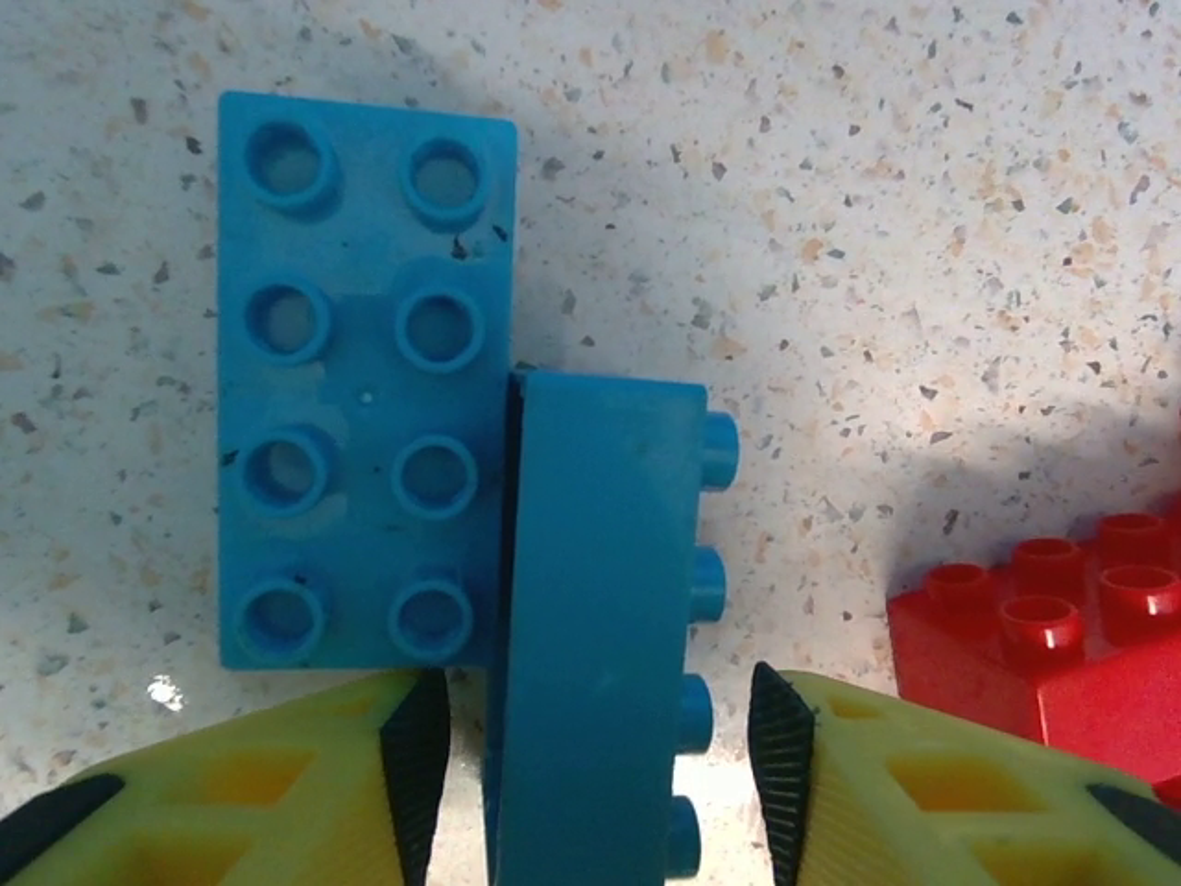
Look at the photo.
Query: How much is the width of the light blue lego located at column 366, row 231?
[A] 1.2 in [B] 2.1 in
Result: [A] 1.2 in
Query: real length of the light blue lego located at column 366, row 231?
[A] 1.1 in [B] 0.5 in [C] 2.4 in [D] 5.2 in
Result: [C] 2.4 in
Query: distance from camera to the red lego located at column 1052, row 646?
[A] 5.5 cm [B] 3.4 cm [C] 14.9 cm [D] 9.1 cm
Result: [D] 9.1 cm
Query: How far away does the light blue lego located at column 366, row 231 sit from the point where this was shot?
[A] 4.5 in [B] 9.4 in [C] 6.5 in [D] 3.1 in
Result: [D] 3.1 in
